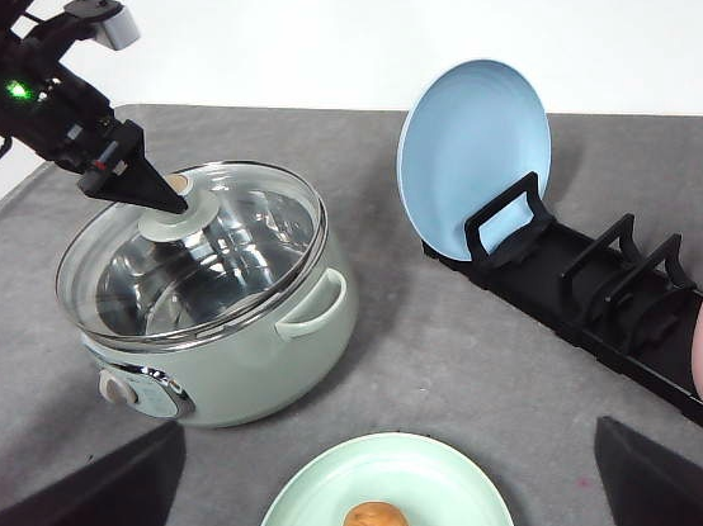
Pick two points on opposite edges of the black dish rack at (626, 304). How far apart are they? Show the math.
True size ~ 13.0 cm
Opposite edges: (602, 362), (681, 238)
Size in the image = sqrt((681 - 602)**2 + (362 - 238)**2) = 147 px
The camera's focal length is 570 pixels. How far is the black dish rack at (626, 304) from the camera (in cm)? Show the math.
Depth = focal length * true size / size in the image = 570 * 13.0 / 147 = 50.4 cm
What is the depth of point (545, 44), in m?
0.75
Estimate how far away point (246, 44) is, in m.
0.91
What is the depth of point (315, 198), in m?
0.54
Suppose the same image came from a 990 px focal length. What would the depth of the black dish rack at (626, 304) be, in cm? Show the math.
Depth = focal length * true size / size in the image = 990 * 13.0 / 147 = 87.6 cm
